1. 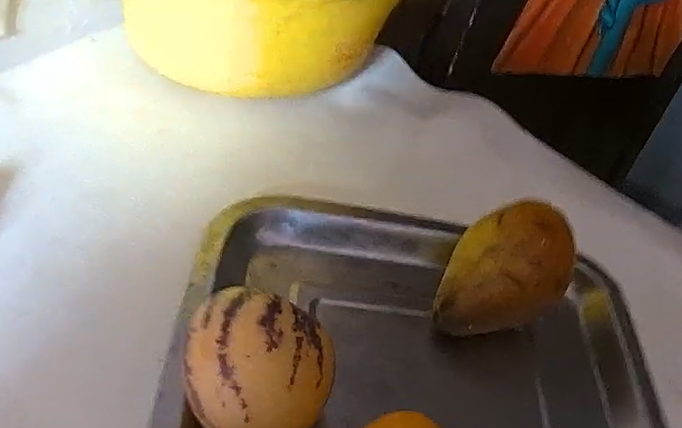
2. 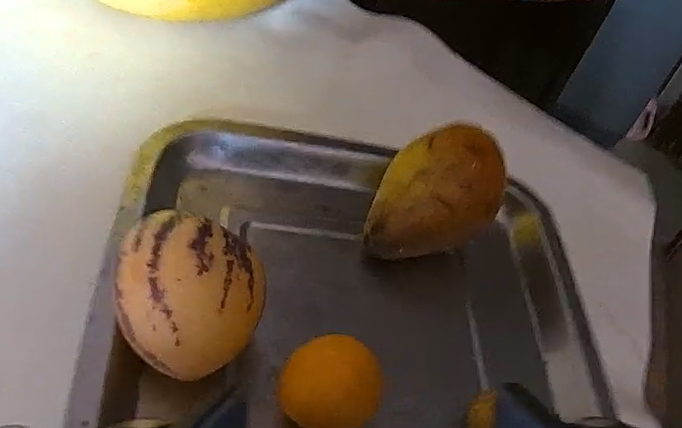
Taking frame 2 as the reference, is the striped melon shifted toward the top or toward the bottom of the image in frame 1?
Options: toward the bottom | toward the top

toward the bottom

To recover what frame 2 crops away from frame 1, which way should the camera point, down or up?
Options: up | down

up

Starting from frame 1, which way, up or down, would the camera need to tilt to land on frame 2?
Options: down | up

down

